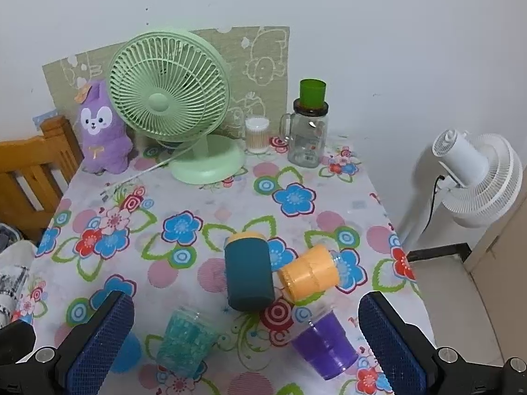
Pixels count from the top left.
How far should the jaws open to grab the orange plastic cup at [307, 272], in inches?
Around 3.1 inches
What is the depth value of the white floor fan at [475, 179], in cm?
Around 57.8 centimeters
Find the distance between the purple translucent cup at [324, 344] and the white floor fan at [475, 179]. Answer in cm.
Around 63.8 centimeters
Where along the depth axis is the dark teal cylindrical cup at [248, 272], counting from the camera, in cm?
Around 38.3 centimeters
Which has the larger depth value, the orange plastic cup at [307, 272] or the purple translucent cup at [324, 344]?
The orange plastic cup
